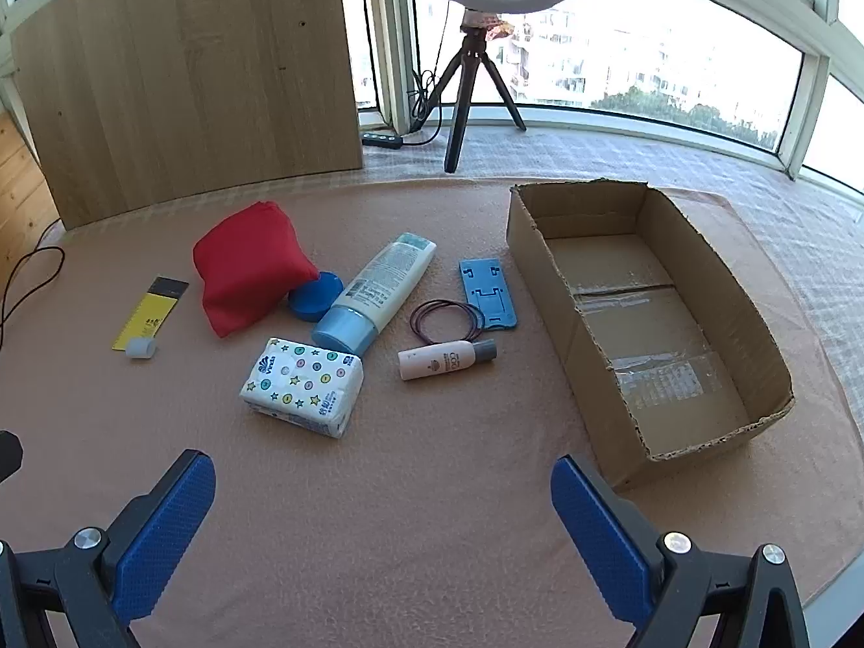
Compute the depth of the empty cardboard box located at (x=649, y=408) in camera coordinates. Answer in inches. The empty cardboard box located at (x=649, y=408) sits 9.6 inches from the camera.
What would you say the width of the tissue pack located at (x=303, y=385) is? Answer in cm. Side to side, the width of the tissue pack located at (x=303, y=385) is about 5.6 centimetres.
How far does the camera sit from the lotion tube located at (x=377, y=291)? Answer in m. The distance between the lens and the lotion tube located at (x=377, y=291) is 0.311 metres.
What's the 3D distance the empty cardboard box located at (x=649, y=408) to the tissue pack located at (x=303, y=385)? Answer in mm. The 3D distance between the empty cardboard box located at (x=649, y=408) and the tissue pack located at (x=303, y=385) comes to 251 millimetres.
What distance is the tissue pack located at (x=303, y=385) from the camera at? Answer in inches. In this image, the depth of the tissue pack located at (x=303, y=385) is roughly 10.4 inches.
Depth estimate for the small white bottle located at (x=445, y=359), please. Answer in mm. From where the picture was taken, the small white bottle located at (x=445, y=359) is about 279 millimetres away.
